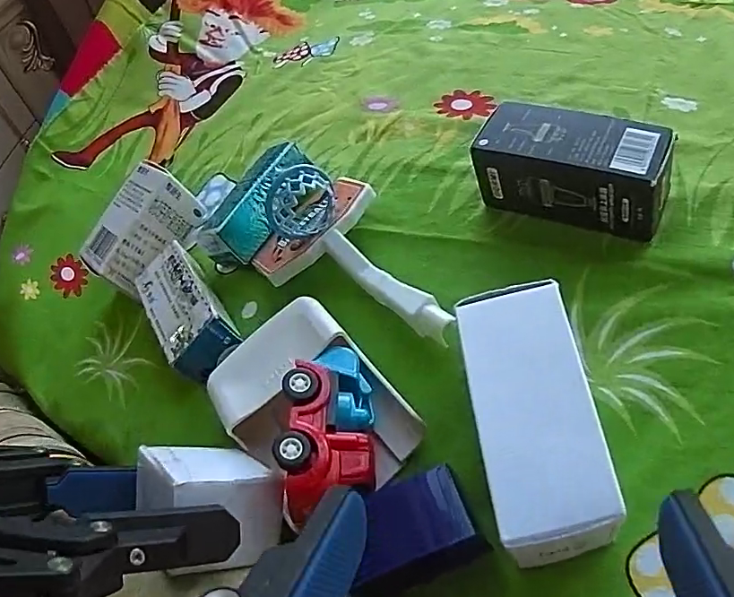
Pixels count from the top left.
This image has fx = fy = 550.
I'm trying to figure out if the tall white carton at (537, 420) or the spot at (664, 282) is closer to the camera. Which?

The tall white carton at (537, 420) is closest.

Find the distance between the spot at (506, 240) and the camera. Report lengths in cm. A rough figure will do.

25 cm or so.

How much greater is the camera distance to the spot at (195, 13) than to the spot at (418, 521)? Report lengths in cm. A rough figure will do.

The spot at (195, 13) sits 29 cm further back.

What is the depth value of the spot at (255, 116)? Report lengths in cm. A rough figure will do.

40 cm or so.

